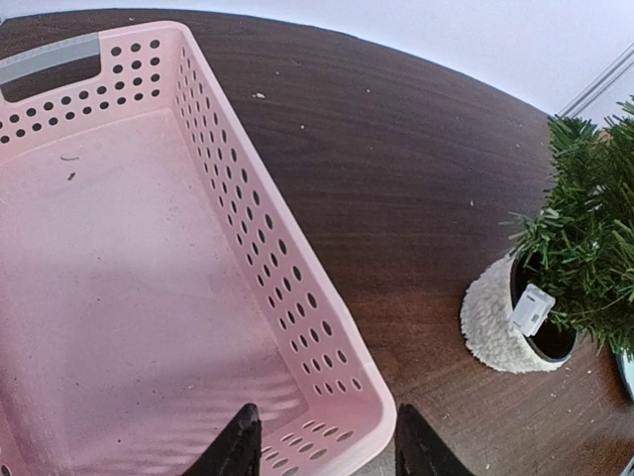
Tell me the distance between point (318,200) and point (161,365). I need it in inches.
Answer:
roughly 6.8 inches
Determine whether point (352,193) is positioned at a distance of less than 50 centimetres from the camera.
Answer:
yes
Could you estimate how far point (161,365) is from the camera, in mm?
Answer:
roughly 176 millimetres
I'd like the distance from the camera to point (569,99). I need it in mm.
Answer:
roughly 623 millimetres
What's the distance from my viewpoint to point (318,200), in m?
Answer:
roughly 0.271 metres
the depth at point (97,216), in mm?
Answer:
roughly 196 millimetres
